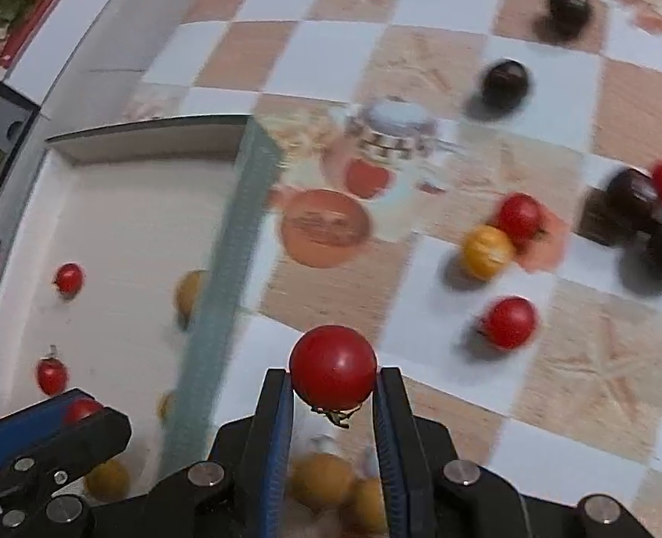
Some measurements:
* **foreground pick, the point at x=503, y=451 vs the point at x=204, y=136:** point at x=503, y=451
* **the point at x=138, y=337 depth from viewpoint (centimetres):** 25
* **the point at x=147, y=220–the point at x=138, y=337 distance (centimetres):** 8
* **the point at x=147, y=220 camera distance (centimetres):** 28
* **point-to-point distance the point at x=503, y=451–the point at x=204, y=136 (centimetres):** 23
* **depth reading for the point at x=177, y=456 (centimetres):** 20
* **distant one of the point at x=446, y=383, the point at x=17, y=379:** point at x=17, y=379
